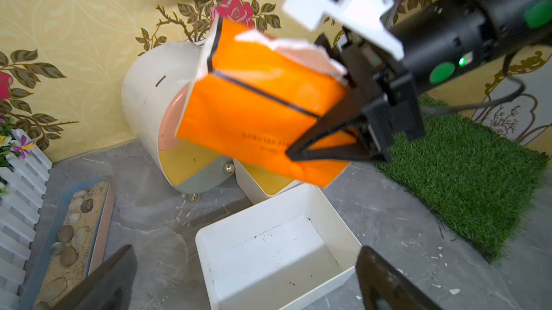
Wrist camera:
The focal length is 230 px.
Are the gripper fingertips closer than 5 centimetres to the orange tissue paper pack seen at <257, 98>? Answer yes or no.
No.
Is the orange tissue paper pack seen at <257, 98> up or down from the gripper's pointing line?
Up.
